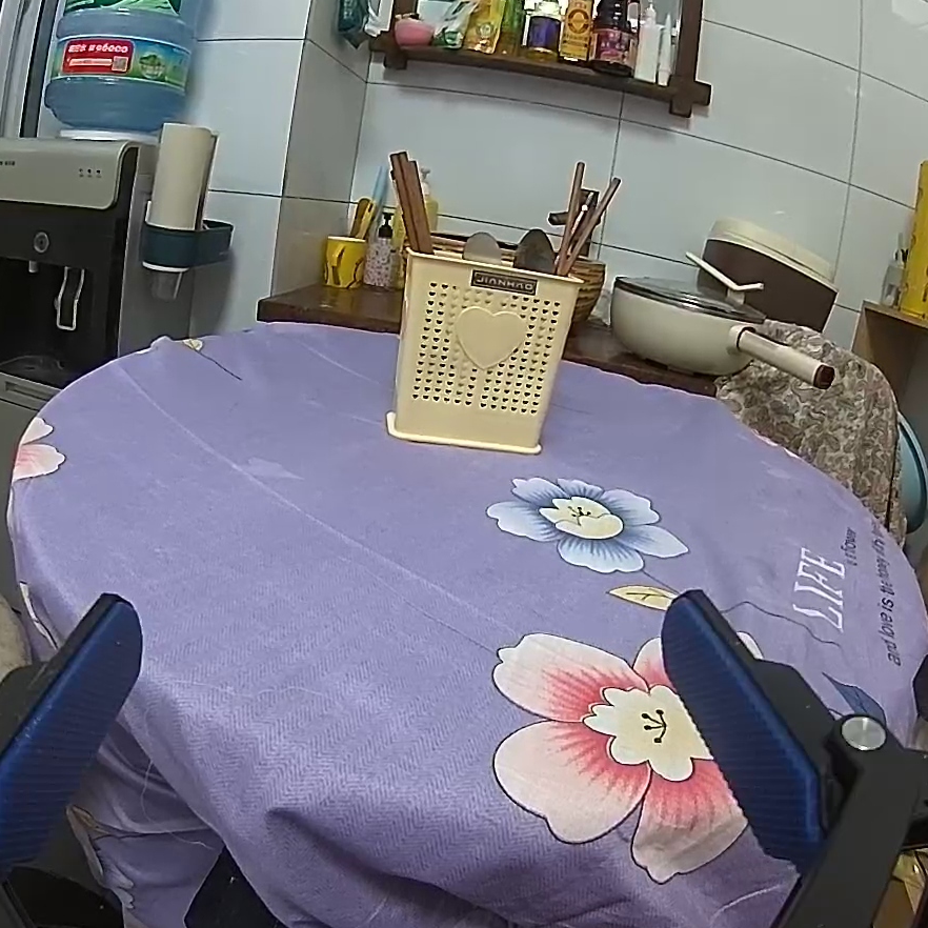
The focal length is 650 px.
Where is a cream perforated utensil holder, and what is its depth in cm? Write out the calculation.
Position in the image: (484, 334)
Edges: (400, 342), (558, 369)
Size in pixels = √((558 − 400)² + (369 − 342)²) = 160 px
True size ≈ 13.3 cm
Depth = focal length × true size / size in pixels = 650 × 13.3 / 160 = 54.0 cm
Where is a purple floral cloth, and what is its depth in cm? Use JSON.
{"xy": [402, 690], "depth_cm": 25.4}
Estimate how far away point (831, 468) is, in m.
0.943
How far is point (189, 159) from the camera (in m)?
0.902
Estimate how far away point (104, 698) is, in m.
0.090
